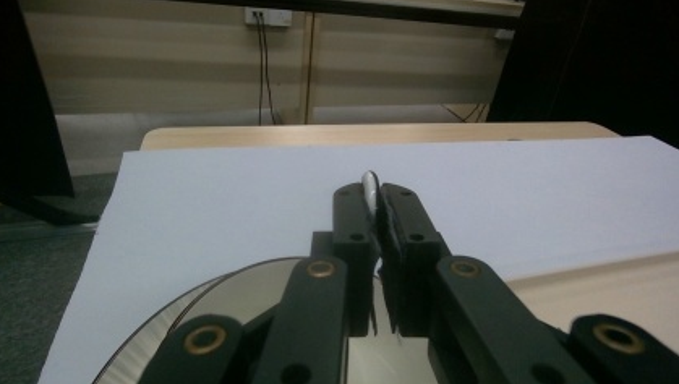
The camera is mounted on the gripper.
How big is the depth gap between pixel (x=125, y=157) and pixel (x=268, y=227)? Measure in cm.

6.0

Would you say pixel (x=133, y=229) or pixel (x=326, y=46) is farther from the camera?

pixel (x=326, y=46)

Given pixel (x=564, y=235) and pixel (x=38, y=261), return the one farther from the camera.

pixel (x=38, y=261)

